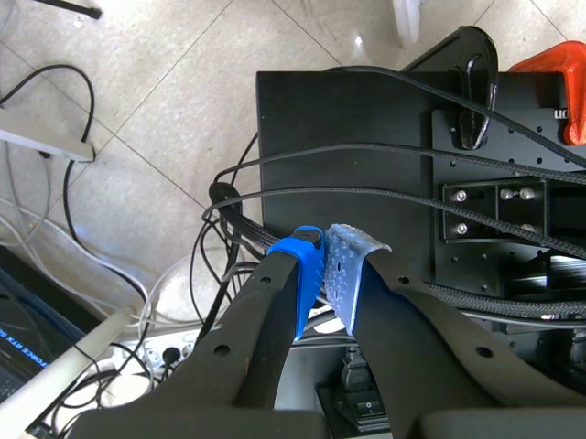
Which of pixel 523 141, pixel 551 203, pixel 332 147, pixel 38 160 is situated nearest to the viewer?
pixel 332 147

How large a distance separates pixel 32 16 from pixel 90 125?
9.26 inches

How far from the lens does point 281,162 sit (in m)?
0.32

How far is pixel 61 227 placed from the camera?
0.75m

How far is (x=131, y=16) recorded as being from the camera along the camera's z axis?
0.74m

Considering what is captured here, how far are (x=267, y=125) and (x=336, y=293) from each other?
228mm

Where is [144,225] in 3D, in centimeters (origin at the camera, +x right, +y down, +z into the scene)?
(-32.5, -0.3, 77.3)

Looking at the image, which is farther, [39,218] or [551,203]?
[39,218]

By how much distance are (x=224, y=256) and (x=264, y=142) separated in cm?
49.0

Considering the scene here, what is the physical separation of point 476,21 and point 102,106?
2.828ft

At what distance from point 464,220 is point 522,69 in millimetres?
191

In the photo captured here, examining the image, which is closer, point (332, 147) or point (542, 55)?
point (332, 147)

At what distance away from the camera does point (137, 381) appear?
760mm

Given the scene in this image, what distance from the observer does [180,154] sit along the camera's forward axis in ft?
2.54

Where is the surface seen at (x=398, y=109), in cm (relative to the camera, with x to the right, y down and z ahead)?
(9.4, -10.8, 32.7)

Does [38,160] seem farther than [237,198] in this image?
Yes

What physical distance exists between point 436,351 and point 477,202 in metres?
0.30

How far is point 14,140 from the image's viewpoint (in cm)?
50.4

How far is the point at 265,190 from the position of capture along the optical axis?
302 millimetres

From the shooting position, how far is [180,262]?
78.0 cm

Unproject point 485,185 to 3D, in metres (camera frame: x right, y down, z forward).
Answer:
(0.174, -0.038, 0.326)

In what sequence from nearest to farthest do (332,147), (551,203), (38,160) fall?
(332,147)
(551,203)
(38,160)

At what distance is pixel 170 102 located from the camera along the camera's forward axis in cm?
76.4
